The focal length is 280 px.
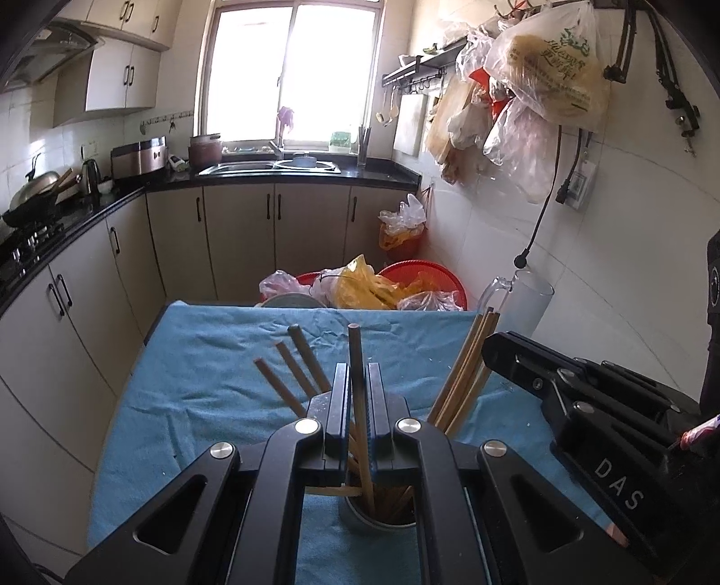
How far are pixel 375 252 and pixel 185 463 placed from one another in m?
1.365

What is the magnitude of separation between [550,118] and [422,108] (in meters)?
0.980

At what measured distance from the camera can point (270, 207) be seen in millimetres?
1252

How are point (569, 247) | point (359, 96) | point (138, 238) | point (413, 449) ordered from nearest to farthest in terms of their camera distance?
point (413, 449), point (569, 247), point (138, 238), point (359, 96)

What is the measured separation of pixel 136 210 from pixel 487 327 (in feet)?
4.943

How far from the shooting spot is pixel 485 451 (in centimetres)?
6.3

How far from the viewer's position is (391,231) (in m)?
1.192

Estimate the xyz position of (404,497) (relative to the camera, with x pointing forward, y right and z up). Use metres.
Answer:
(0.185, 0.038, -0.164)

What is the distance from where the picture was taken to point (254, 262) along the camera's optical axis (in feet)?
4.643

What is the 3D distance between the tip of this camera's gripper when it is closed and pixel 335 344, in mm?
309

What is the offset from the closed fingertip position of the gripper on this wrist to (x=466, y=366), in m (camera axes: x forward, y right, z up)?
(0.054, 0.078, -0.013)

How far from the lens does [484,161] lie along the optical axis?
0.739 meters

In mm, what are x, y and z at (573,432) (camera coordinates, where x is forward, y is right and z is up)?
(56, 63, -39)

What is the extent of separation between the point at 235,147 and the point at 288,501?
6.712 feet

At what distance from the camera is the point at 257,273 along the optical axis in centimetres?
145.8

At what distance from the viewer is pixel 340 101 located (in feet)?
4.915

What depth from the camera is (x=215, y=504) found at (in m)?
0.045

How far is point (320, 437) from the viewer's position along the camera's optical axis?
0.077 metres

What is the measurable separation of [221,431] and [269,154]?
5.589 feet

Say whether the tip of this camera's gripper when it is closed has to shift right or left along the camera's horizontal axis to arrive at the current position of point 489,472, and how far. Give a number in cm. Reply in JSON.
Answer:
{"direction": "right", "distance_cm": 3.4}

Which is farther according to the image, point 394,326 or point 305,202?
point 305,202

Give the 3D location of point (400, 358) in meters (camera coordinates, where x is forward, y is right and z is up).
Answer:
(0.429, 0.067, -0.093)

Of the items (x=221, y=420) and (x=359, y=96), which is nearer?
(x=221, y=420)

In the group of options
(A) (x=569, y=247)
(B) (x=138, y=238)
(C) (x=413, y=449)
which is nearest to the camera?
(C) (x=413, y=449)

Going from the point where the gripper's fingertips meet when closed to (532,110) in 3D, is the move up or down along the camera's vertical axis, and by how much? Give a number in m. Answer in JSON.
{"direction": "up", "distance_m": 0.446}

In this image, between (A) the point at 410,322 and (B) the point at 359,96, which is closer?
(A) the point at 410,322

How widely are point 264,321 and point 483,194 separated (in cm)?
77.2
